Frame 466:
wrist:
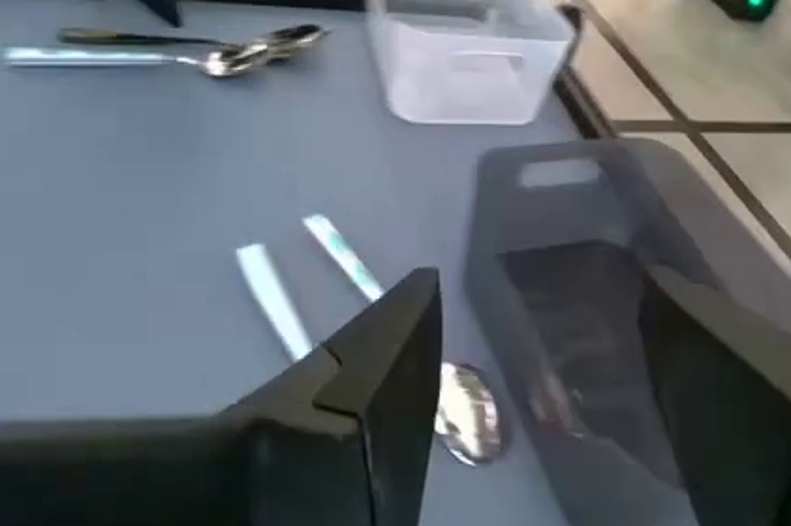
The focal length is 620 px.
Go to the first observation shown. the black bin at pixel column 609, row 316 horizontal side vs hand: right
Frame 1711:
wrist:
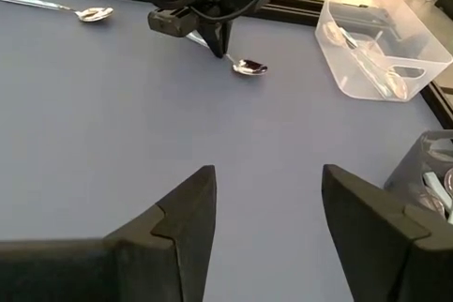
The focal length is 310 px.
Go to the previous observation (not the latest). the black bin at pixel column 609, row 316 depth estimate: 37.6 cm
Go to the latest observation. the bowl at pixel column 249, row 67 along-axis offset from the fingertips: 34.9 cm
